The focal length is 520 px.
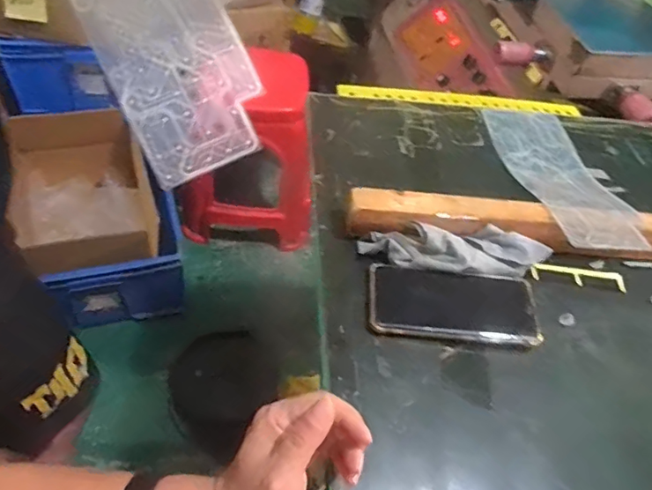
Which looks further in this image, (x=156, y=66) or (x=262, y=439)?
(x=156, y=66)

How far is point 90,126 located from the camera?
1390 mm

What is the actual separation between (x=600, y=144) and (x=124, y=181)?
3.937ft

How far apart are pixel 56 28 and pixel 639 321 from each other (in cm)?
135.1

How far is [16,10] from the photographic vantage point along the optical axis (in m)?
1.205

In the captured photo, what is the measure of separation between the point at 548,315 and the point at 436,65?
828 millimetres

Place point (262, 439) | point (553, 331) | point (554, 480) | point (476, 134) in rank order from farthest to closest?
point (476, 134)
point (553, 331)
point (554, 480)
point (262, 439)

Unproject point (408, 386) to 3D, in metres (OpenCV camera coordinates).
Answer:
(0.072, 0.124, 0.457)

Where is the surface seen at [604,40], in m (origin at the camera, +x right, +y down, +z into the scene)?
(0.572, -0.421, 1.066)

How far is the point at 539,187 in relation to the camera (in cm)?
61.4

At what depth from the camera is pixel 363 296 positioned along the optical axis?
504 millimetres

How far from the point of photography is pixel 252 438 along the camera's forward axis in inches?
13.53

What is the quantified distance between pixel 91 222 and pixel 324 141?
1007mm

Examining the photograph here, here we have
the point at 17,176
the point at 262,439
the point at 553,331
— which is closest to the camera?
the point at 262,439

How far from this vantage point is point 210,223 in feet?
4.830

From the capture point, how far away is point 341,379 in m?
0.451

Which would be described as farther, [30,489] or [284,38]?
[284,38]

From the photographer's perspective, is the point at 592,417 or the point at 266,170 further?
the point at 266,170

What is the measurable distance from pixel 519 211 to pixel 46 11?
119.9cm

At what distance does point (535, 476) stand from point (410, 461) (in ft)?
0.356

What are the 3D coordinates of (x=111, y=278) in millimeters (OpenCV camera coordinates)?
(-455, 70, 1102)

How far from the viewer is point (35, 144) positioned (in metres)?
1.376

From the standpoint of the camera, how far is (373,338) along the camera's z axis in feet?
1.572
